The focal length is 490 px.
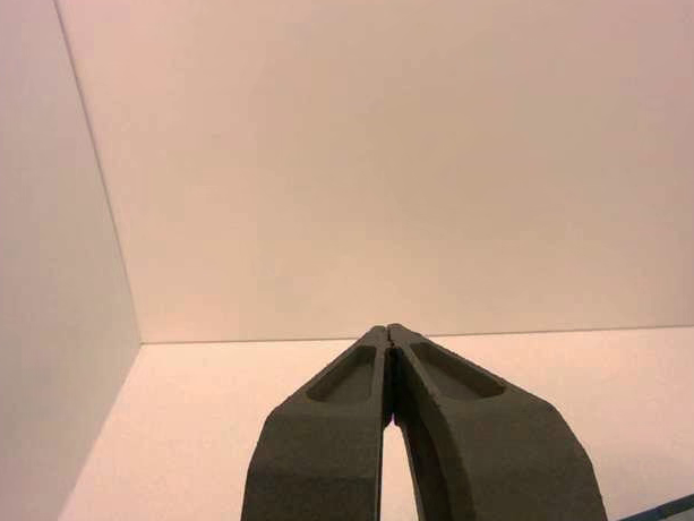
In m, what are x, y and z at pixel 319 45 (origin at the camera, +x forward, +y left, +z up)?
(0.527, 0.029, 0.231)

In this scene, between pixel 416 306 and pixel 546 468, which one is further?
pixel 416 306

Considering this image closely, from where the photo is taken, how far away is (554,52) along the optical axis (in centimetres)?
53.9

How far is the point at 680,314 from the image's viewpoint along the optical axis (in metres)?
0.736

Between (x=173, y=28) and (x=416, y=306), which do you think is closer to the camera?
(x=173, y=28)

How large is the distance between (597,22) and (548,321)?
0.405m

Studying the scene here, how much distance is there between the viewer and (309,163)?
58.9 cm

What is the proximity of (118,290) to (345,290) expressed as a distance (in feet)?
0.970

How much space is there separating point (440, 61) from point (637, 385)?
49.0 centimetres

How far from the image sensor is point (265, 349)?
0.689 m

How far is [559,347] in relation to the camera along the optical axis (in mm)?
703

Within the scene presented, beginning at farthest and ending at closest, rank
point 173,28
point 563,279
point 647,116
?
1. point 563,279
2. point 647,116
3. point 173,28

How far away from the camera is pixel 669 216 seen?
651mm

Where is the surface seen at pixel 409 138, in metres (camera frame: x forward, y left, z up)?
(0.580, -0.074, 0.144)

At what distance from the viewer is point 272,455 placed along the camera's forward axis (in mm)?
73

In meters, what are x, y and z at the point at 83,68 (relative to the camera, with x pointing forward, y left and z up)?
(0.532, 0.285, 0.208)

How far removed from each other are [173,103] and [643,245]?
25.03 inches

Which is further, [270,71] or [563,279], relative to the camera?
[563,279]

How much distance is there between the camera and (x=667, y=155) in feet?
1.990

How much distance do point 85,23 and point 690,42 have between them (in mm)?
659

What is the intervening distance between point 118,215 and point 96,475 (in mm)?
300

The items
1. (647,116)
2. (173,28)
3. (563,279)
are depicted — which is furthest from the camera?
(563,279)

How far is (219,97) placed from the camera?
0.550 meters
